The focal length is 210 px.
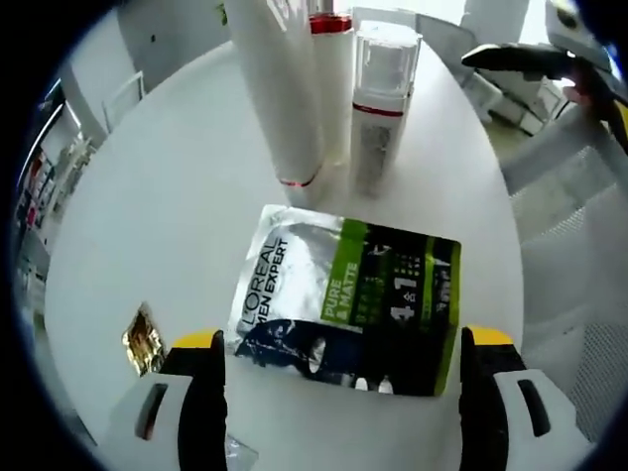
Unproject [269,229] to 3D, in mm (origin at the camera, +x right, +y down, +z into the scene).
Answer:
(-34, -5, 158)

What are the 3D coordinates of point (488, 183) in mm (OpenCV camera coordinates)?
(180, -57, 158)

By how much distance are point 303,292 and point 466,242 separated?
0.133 meters

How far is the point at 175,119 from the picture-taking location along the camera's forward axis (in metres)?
0.290

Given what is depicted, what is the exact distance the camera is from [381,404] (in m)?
0.098

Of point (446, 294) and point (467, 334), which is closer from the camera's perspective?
point (467, 334)

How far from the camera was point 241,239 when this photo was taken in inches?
6.29

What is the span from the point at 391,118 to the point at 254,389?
18.4 centimetres

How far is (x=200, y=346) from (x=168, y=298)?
9.7cm

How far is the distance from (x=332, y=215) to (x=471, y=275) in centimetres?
11.8

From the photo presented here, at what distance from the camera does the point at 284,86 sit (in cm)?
7.2

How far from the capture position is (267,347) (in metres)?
0.121

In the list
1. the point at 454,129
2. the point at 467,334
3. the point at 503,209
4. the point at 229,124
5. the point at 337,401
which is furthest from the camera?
the point at 229,124

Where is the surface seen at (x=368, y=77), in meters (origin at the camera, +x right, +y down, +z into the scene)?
(0.023, -0.074, 0.075)

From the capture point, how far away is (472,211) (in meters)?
0.147

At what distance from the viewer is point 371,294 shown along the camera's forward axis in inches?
4.99

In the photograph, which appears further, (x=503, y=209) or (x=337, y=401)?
(x=503, y=209)

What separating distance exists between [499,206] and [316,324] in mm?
201

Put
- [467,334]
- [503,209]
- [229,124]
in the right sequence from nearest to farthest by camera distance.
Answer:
[467,334], [503,209], [229,124]

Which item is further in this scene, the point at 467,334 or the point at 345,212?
the point at 345,212

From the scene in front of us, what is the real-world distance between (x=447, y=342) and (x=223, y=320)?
15.9 centimetres

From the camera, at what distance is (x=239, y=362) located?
0.391 ft

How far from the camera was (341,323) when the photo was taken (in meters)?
0.122
